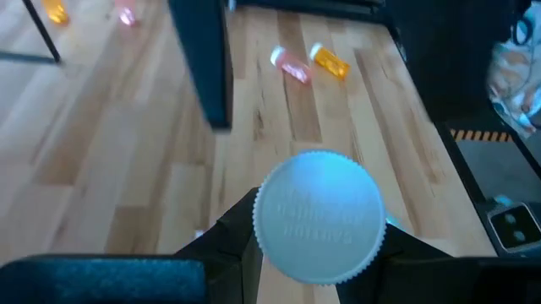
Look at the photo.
Question: To move the view from the white cap at (319,209) over to the orange bottle at (57,13), should the frame pan left or right?
Answer: left

Question: A curtain drawn sideways across the camera's view hides the orange bottle at (57,13) sooner than the white cap at (319,209). Was it drawn from the right or left?
Answer: left

